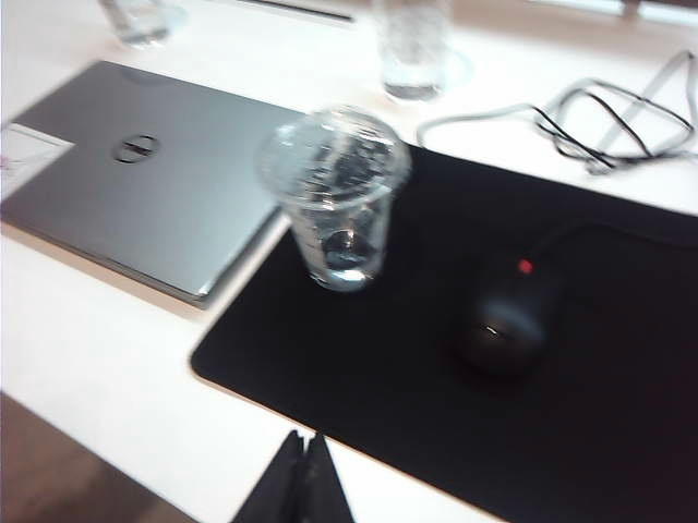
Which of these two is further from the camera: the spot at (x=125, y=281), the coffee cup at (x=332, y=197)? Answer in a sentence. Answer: It would be the spot at (x=125, y=281).
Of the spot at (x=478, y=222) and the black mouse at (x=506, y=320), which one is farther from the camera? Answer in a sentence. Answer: The spot at (x=478, y=222) is farther.
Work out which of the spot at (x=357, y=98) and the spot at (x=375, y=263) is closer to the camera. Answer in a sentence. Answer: The closer one is the spot at (x=375, y=263).
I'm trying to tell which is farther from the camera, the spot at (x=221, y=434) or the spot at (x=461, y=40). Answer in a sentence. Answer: I'd go with the spot at (x=461, y=40).
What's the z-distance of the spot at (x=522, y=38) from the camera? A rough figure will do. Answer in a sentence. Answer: The camera is 60 cm from the spot at (x=522, y=38).
